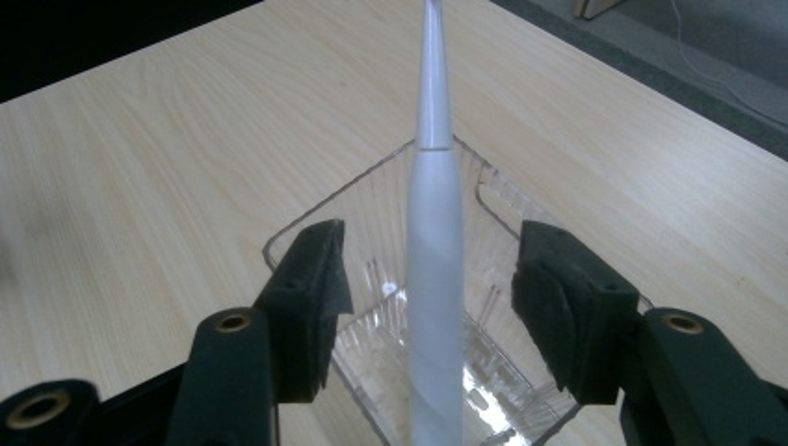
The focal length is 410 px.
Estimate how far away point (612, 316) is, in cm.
7.0
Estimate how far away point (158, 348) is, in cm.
23.7
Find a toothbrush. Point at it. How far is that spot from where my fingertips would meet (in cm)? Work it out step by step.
Where the fingertips would meet: pixel (425, 246), depth ≈ 11.2 cm
Toothbrush: pixel (435, 301), depth ≈ 15.0 cm
Ahead = object depth − fingertip depth = 15.0 − 11.2 = 3.8 cm
Right of the fingertips ≈ 0.7 cm
Down from the fingertips ≈ 2.3 cm
Total distance = √(ahead² + right² + down²) = √(3.8² + 0.7² + 2.3²) = 4.5 cm
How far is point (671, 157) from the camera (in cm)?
30.2
